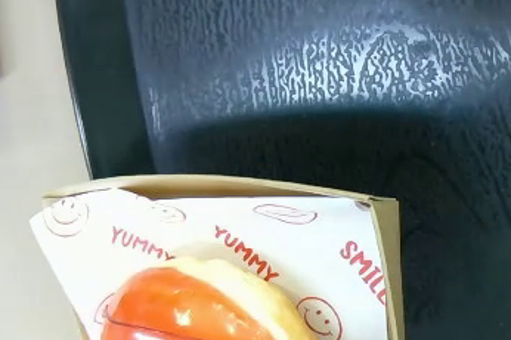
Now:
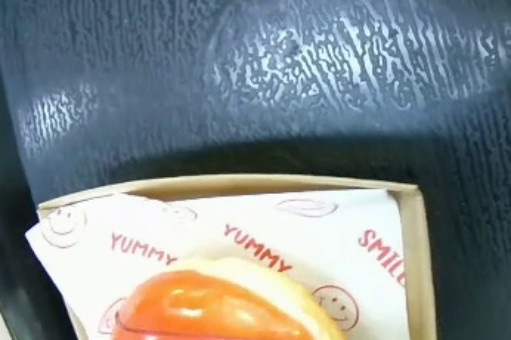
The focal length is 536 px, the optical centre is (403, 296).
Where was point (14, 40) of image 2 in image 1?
[153, 48]
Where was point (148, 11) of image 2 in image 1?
[301, 34]
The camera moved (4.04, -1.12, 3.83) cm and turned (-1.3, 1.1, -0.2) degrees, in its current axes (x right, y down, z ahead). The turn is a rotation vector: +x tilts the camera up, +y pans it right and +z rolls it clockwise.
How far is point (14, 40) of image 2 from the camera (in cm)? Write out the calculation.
Match in image 1: (153, 48)
Lens distortion: too large to triangulate
Estimated depth: about 14.9 cm
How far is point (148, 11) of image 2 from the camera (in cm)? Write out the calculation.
Match in image 1: (301, 34)
Lens distortion: too large to triangulate
Estimated depth: about 14.1 cm
